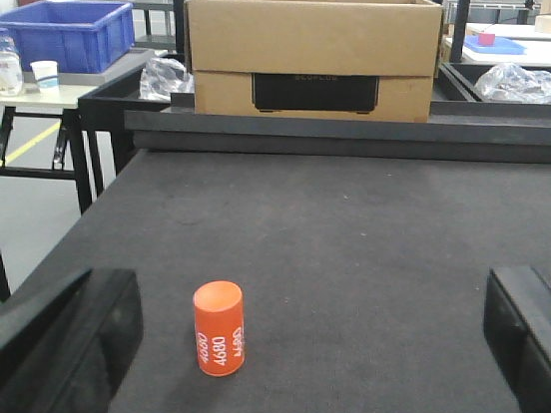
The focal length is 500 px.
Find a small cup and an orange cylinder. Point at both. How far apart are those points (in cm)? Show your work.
Small cup: pixel (45, 69), depth ≈ 144.4 cm
Orange cylinder: pixel (218, 303), depth ≈ 46.3 cm
Difference across the image ≈ 78.4 cm
Depth difference = 144.4 - 46.3 = 98.1 cm
Total distance = √(difference across the image² + depth difference²) = √(78.4² + 98.1²) = 125.6 cm
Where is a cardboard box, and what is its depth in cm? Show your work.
Position in the image: (317, 54)
Edge pixels: (188, 49), (436, 59)
Apparent size = √((436 - 188)² + (59 - 49)²) = 248 px
Actual size ≈ 46.1 cm
Depth = focal length · actual size / apparent size = 500 · 46.1 / 248 = 92.9 cm
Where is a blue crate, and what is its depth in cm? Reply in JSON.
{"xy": [83, 34], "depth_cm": 150.9}
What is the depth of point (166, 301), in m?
0.582
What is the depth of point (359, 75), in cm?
95.1
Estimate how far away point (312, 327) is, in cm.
54.9
